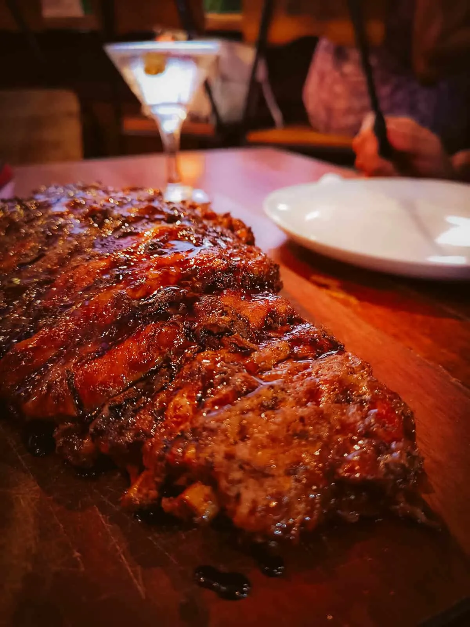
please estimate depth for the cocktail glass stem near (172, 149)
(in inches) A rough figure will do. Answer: Close to 31 in.
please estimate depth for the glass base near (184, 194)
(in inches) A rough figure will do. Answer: Close to 29 in.
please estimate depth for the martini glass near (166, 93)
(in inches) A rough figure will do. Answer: Close to 29 in.
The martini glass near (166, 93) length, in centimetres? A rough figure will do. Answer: I make the martini glass near (166, 93) about 16 cm.
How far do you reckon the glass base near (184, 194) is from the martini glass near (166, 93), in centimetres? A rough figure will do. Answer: The distance is about 10 cm.
